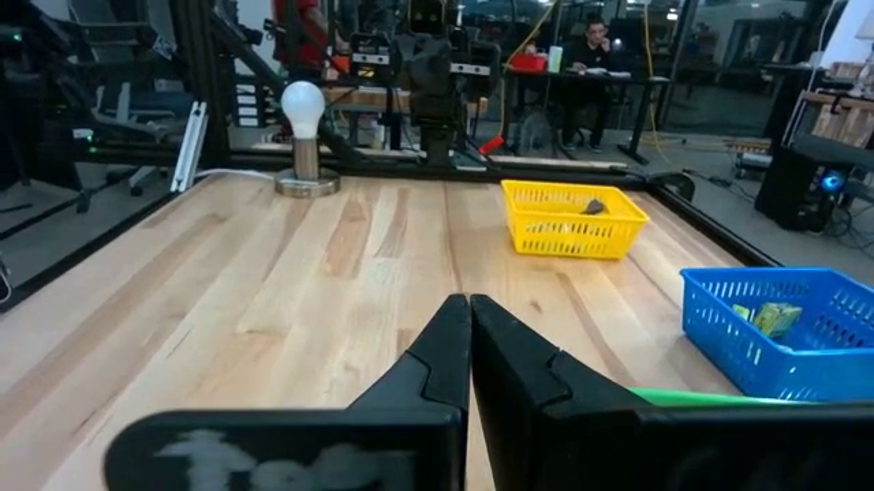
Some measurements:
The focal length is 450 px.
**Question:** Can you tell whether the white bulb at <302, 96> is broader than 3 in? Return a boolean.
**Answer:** False

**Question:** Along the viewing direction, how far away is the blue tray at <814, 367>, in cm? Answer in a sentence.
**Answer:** The blue tray at <814, 367> is at a depth of 29.0 cm.

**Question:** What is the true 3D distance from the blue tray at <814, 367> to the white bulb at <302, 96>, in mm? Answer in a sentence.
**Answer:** From the blue tray at <814, 367> to the white bulb at <302, 96> it is 603 mm.

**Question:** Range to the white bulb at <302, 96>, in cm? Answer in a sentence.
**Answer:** Measured from the camera, the white bulb at <302, 96> is 60.5 cm away.

